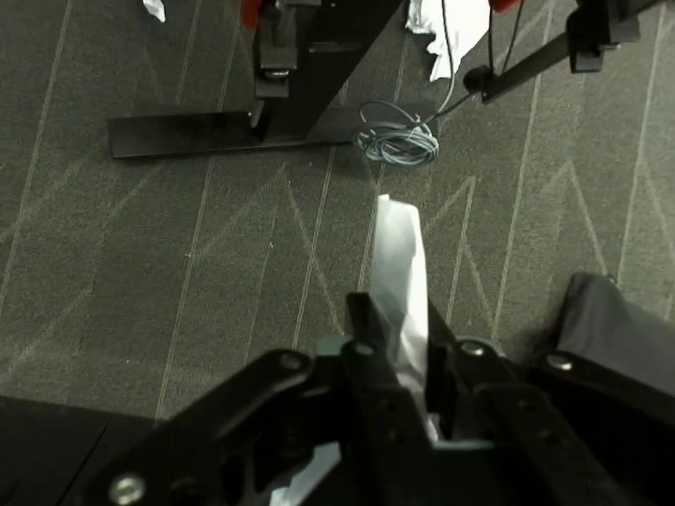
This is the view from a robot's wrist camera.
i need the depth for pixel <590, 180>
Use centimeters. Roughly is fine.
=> ~118cm.
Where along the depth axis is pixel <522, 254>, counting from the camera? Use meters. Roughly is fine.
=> ~1.14m.
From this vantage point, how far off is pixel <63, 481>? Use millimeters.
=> ~588mm.
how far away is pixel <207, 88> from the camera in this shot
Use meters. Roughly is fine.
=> ~0.97m.
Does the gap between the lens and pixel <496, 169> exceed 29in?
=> Yes.
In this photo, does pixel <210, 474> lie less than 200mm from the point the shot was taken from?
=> Yes.
